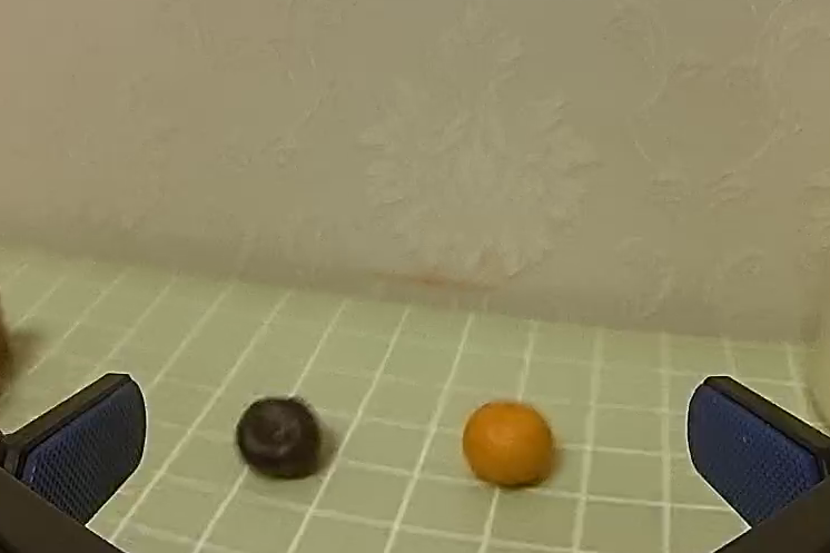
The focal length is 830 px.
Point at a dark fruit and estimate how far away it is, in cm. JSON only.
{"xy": [280, 431], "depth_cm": 36.3}
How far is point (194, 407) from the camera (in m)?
0.41
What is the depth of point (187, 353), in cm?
45.9
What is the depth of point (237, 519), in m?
0.34
